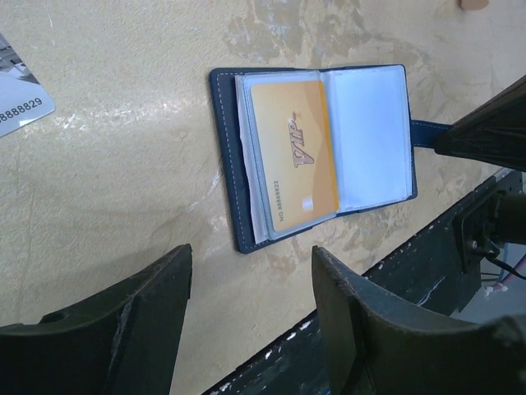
What lateral direction in this image must the yellow card @ <289, 109> travel to become aligned with the gripper? Answer: left
What is the depth of the silvery credit card @ <25, 100> relative to the card holder @ <424, 132>, as seen from the camera: farther or closer? Answer: closer
Determine if the yellow card @ <289, 109> sits right or left of the card holder @ <424, 132> in the picture. Answer: left
